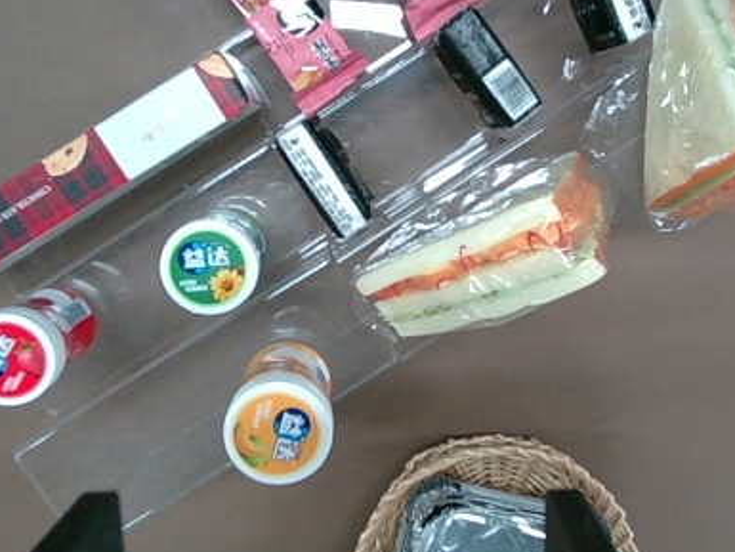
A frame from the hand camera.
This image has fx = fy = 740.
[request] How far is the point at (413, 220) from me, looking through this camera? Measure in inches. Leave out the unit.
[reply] 23.0
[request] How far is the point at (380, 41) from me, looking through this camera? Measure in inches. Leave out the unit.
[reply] 22.1
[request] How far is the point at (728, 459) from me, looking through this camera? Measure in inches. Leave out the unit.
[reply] 24.9
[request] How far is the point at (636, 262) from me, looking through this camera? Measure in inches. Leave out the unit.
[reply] 23.7
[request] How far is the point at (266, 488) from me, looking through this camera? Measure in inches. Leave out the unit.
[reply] 24.5
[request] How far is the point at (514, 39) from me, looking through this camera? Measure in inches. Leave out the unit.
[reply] 22.1
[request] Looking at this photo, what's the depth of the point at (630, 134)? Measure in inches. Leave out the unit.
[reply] 22.8
